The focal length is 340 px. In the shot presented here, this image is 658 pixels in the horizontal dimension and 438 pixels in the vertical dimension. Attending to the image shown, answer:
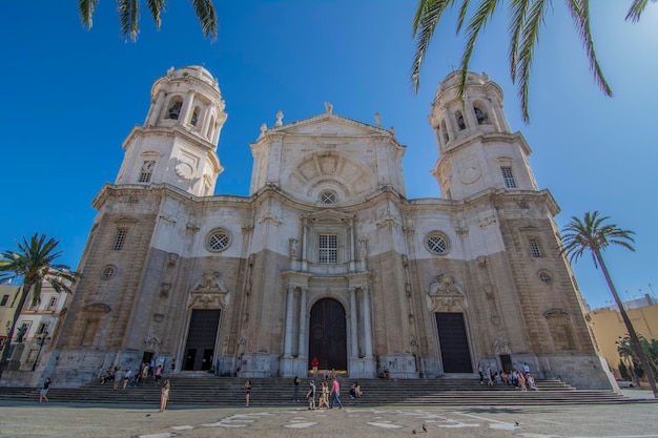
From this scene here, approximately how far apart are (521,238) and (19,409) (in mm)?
27412

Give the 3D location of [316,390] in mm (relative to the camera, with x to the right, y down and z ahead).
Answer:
(-628, 8901, 17469)

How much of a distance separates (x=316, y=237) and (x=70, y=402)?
1690 centimetres

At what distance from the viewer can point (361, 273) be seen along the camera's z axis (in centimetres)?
2350

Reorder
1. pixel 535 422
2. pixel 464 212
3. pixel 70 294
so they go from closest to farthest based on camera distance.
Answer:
pixel 535 422 < pixel 70 294 < pixel 464 212

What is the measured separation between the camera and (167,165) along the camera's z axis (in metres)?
26.8

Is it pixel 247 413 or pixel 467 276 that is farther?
pixel 467 276

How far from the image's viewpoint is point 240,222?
2598 centimetres

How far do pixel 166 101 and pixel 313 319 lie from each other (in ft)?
78.8

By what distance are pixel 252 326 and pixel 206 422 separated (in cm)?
1257

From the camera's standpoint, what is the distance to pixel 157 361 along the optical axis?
65.9 ft

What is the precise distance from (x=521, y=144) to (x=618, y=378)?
38158 millimetres

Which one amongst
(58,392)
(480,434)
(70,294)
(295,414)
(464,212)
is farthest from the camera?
(464,212)

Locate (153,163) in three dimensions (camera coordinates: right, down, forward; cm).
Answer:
(-1418, -451, 2725)

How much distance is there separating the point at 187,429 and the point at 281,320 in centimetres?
1532

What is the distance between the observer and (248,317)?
21406 mm

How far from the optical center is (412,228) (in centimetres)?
2597

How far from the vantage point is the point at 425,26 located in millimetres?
6941

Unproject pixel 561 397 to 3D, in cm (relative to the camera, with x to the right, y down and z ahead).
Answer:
(1087, 835, 1570)

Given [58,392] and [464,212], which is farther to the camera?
[464,212]

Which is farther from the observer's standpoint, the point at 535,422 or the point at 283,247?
the point at 283,247

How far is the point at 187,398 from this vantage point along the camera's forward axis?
49.7 ft

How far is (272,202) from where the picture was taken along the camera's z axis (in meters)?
25.0
